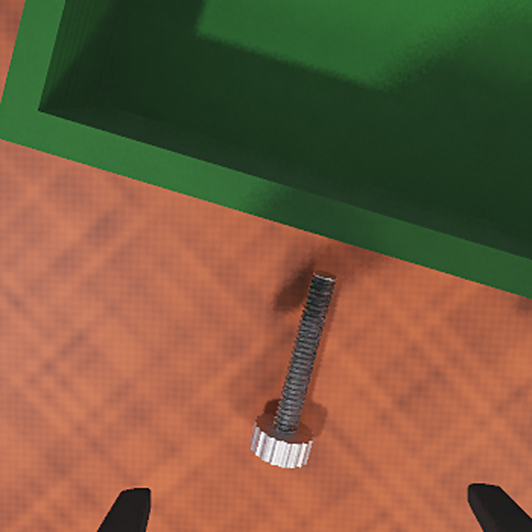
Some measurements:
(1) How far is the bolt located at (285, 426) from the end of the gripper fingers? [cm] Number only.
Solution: 4.8
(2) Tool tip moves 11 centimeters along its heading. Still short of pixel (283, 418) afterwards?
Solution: No.
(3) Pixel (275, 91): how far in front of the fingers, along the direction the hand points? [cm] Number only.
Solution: 5.2
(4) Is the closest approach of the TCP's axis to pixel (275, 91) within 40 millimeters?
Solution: No.
